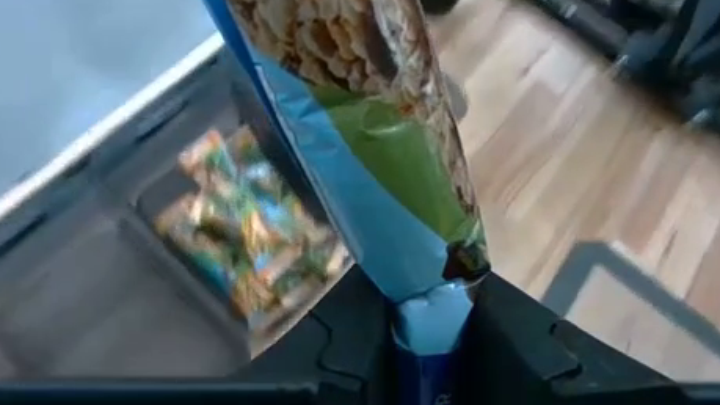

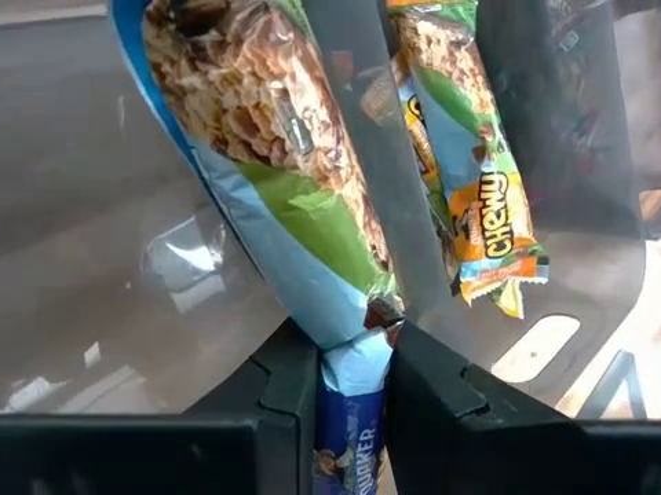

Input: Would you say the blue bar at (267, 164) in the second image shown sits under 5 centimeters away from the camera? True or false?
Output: False.
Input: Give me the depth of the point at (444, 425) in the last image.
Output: About 6.5 centimeters.
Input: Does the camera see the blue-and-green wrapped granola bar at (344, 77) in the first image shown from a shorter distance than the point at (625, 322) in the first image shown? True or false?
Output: True.
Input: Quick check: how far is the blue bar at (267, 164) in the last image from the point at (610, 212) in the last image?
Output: About 21.0 centimeters.
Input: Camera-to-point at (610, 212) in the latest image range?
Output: About 22.1 centimeters.
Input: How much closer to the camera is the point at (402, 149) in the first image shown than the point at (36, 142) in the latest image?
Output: 6.1 centimeters.
